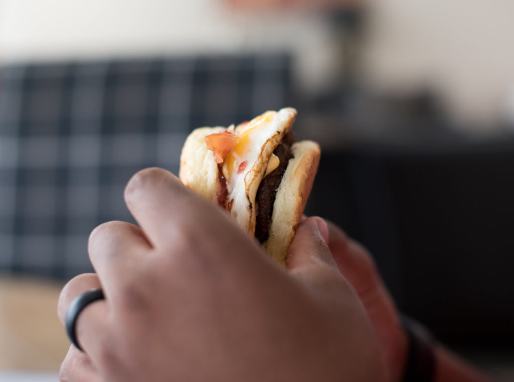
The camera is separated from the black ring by 25.6 centimetres.
